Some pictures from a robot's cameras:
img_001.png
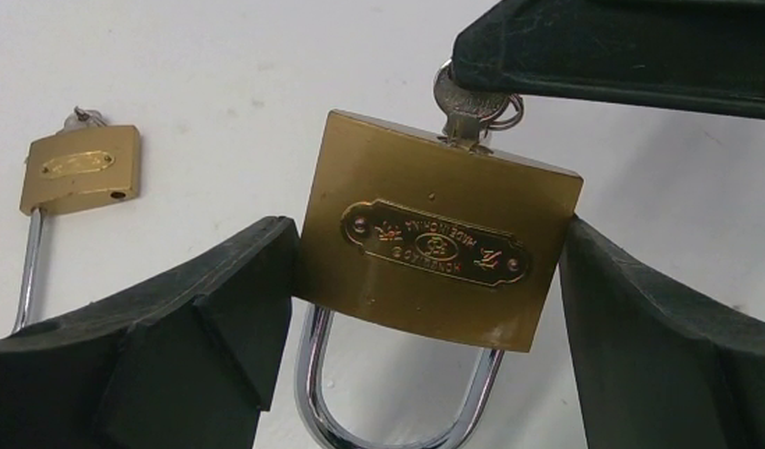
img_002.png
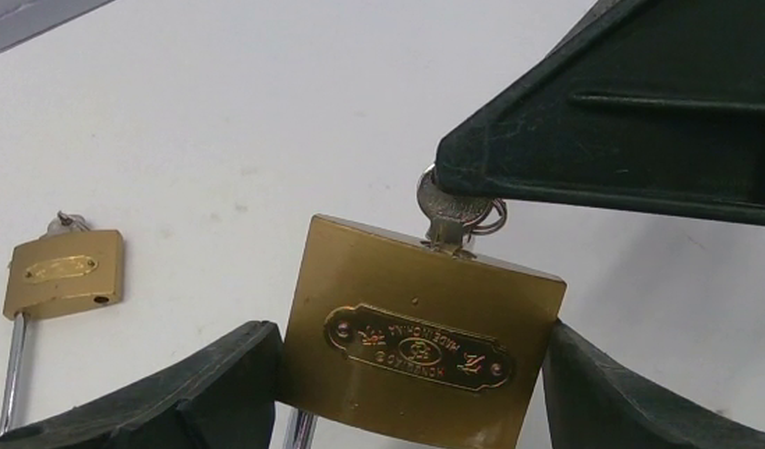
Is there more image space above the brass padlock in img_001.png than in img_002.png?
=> no
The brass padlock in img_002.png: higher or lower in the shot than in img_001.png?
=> lower
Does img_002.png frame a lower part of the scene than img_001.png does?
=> no
